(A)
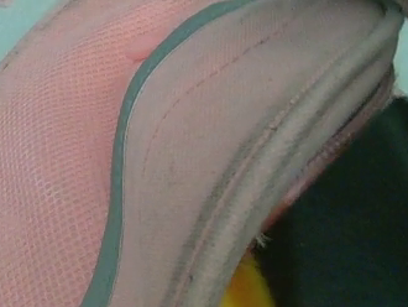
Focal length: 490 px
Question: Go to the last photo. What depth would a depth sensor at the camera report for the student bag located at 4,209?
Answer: The camera is 14.8 cm from the student bag located at 4,209.

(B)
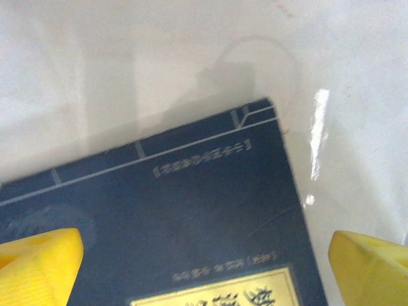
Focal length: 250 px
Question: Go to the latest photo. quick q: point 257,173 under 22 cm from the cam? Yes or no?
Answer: Yes.

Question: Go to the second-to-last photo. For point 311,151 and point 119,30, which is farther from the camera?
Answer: Point 119,30 is the farther one.

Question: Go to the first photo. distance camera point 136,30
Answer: Close to 17.2 cm.

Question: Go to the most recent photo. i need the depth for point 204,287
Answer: It's 13.4 cm away.

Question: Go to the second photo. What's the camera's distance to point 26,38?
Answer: About 12.0 cm from the camera.

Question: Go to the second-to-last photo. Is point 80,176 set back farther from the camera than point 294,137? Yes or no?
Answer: Yes.

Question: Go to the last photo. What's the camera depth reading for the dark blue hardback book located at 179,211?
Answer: Around 12.6 cm.

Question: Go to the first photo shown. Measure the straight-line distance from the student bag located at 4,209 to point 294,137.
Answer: They're about 10.3 cm apart.

